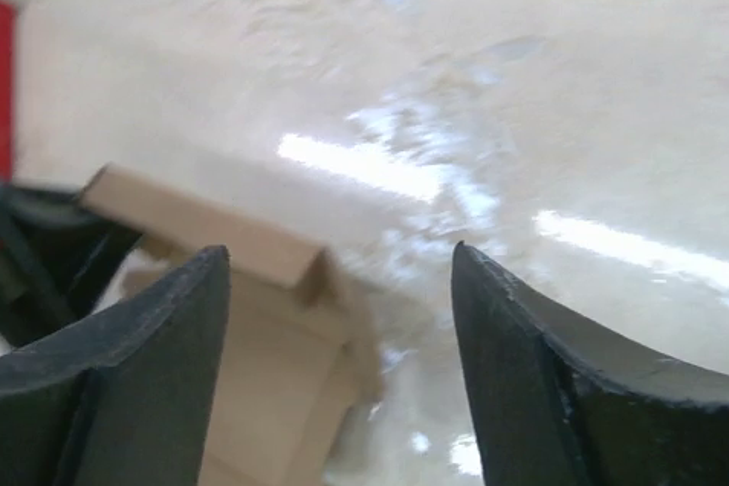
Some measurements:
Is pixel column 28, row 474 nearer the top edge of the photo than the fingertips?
no
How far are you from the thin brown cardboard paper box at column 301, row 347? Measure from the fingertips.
21.3 centimeters
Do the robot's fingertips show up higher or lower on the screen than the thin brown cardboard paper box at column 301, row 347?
higher
